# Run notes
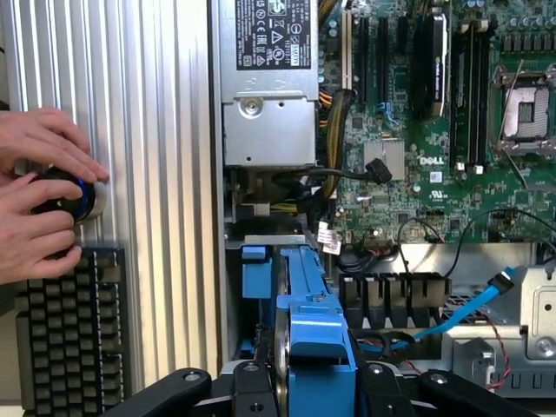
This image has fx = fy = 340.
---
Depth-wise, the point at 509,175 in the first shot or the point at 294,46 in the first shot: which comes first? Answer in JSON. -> {"answer": "point at 294,46 in the first shot"}
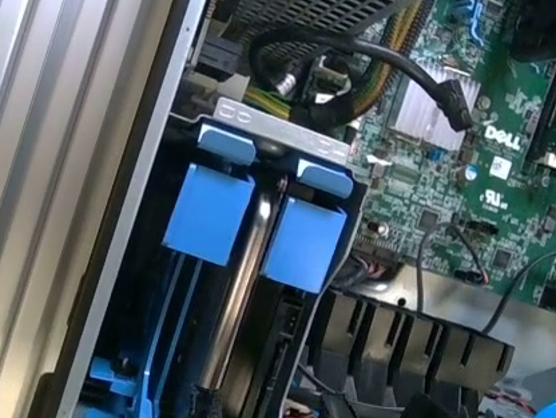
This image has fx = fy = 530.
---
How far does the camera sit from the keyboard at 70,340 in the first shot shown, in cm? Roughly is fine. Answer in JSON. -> {"answer_cm": 39}
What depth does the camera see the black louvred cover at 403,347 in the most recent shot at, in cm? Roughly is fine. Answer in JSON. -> {"answer_cm": 25}
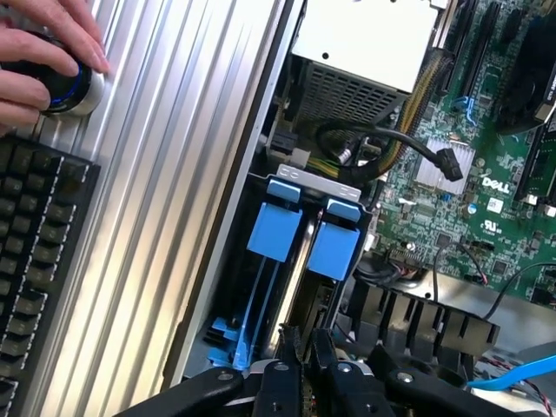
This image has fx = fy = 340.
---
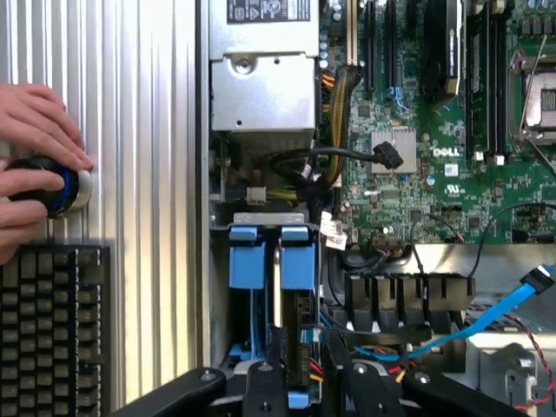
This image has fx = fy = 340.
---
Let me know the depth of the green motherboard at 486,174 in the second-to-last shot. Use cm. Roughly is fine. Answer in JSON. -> {"answer_cm": 31}
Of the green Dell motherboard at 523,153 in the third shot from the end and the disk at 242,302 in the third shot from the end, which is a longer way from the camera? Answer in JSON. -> {"answer": "green Dell motherboard"}
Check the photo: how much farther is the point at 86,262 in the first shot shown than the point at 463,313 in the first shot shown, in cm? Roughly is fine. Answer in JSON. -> {"answer_cm": 11}
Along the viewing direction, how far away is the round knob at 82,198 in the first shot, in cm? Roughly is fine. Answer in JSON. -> {"answer_cm": 37}
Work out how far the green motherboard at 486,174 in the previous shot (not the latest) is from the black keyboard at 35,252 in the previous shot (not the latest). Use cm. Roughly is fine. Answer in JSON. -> {"answer_cm": 41}
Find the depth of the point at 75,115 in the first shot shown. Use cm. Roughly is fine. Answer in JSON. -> {"answer_cm": 41}
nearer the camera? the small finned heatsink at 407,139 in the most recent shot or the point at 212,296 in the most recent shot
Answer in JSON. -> {"answer": "point at 212,296 in the most recent shot"}
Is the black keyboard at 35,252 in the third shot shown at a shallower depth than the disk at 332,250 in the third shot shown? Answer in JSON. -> {"answer": false}
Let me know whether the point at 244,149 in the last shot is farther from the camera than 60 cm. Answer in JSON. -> {"answer": false}
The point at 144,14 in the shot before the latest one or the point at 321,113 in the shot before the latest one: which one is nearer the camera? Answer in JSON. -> {"answer": "point at 321,113 in the shot before the latest one"}
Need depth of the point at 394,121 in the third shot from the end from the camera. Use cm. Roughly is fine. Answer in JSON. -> {"answer_cm": 31}
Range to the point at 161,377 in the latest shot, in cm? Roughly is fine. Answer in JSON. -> {"answer_cm": 38}
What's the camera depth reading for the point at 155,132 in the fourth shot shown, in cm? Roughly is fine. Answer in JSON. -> {"answer_cm": 38}
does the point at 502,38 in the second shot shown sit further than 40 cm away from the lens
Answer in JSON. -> {"answer": false}
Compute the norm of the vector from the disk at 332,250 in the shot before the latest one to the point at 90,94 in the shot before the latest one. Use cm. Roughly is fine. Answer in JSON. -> {"answer_cm": 28}
